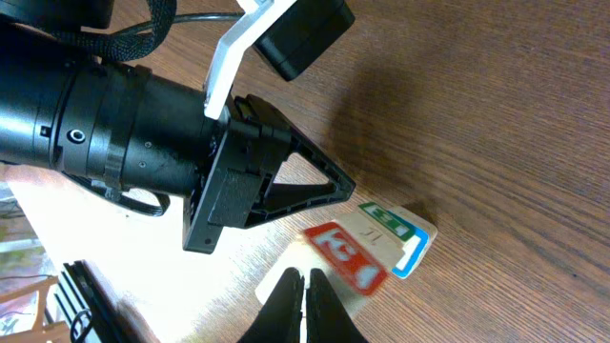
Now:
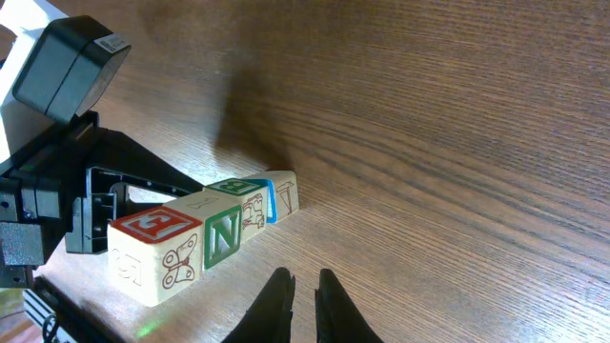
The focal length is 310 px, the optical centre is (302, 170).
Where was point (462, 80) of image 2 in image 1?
out of view
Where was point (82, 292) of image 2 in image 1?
[124, 293]
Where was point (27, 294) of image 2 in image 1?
[63, 278]
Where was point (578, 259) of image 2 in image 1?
out of view
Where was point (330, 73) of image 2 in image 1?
[562, 139]
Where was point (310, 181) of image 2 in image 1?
[491, 260]
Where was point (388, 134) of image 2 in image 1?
out of view
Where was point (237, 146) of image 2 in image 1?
[392, 191]
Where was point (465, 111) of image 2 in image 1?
out of view
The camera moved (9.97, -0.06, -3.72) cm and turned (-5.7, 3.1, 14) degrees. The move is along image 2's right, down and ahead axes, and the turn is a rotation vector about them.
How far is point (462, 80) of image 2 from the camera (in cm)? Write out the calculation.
Same point in image 1: out of view, so can't triangulate
Estimated depth ≈ 16.7 cm
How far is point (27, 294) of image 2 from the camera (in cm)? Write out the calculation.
Same point in image 1: (63, 278)
Lens distortion: small
Without the rotation = (63, 278) rotated by (5.7, -3.1, -14) degrees = (76, 304)
Disparity in x = 76 - 27 = 49 px
Pixels from centre = 76 - 302 = -226 px
Depth = (focal length * move right - pixels from centre * move ahead) / disparity = (310 * 9.97 - (-226) * (-3.72)) / 49 = (3090.7 - 840.72) / 49 = 2249.98 / 49 = 45.9 cm
